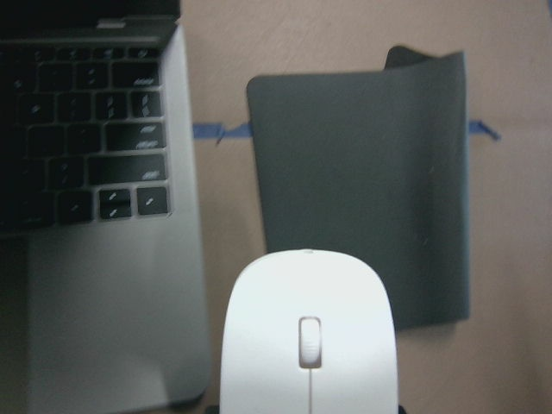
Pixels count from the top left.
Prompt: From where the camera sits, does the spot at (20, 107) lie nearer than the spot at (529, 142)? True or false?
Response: true

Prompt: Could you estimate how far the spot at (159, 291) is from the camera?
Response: 21.0 cm

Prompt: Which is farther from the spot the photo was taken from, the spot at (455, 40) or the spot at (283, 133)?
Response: the spot at (455, 40)

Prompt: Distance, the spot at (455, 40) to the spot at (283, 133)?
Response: 15.4 cm

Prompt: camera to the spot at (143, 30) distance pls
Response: 23.8 cm

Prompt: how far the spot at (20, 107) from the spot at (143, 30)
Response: 8.2 cm

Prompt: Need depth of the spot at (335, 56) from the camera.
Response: 27.0 cm

